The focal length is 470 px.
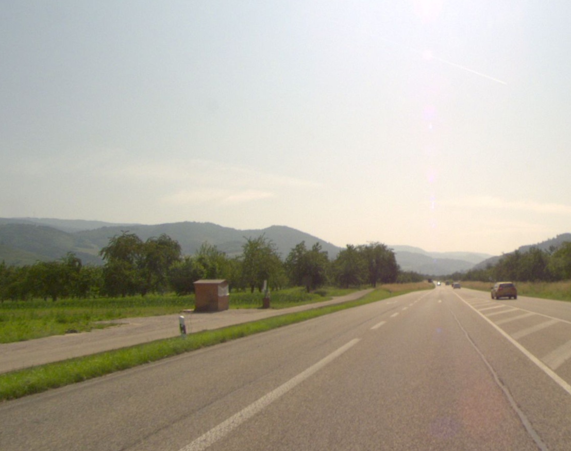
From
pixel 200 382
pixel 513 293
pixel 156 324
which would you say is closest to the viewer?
pixel 200 382

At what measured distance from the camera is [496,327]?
14.3m

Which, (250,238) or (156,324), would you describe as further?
(250,238)

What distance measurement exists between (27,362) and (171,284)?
7181cm

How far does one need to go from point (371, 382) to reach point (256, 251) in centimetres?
6952

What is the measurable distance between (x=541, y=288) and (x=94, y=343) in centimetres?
4158

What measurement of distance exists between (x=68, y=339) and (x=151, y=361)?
12.8m

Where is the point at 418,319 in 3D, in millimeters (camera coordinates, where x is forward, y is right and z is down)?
(19233, 5656, 3967)

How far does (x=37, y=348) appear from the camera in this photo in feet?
68.5

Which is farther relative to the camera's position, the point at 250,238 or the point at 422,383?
the point at 250,238

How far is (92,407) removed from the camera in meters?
7.97

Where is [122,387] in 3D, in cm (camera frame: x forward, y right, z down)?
(943, -271, 292)

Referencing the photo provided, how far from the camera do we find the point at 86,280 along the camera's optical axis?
80306 mm

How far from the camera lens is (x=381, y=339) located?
13227mm

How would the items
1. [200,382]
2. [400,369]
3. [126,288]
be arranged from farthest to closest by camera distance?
[126,288], [200,382], [400,369]

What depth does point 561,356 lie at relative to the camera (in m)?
8.27

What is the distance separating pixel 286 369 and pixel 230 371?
45.4 inches

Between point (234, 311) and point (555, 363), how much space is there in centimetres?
3360

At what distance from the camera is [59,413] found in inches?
305

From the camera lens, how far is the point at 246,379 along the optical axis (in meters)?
9.01

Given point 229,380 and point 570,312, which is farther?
point 570,312

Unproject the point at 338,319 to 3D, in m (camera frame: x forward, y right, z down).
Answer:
(22.30, 2.57, 4.41)

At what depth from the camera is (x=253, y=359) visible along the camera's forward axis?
37.5 feet
